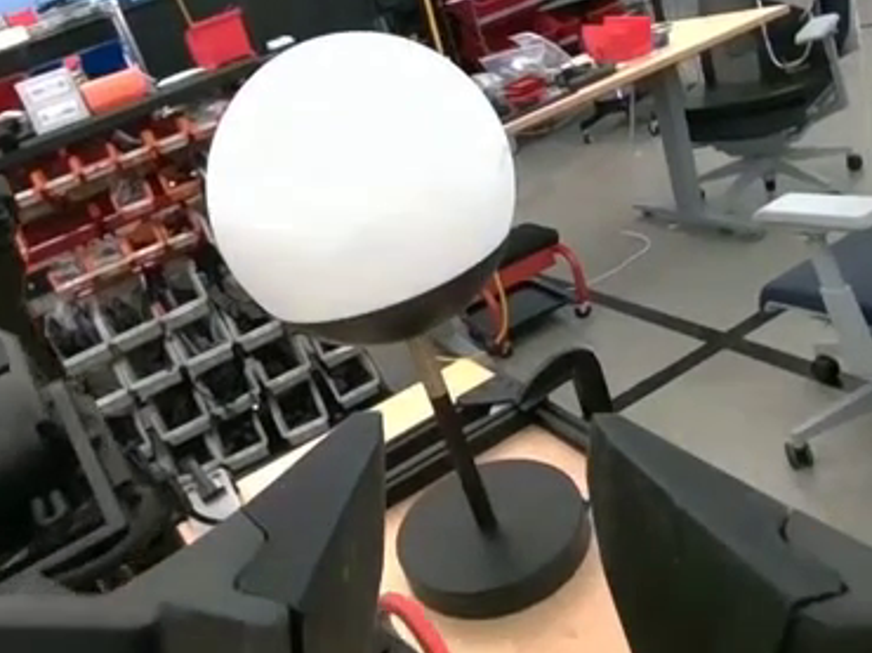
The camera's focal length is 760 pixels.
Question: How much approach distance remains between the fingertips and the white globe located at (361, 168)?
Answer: 33.2 cm

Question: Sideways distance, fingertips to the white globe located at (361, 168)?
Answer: 3.7 cm left

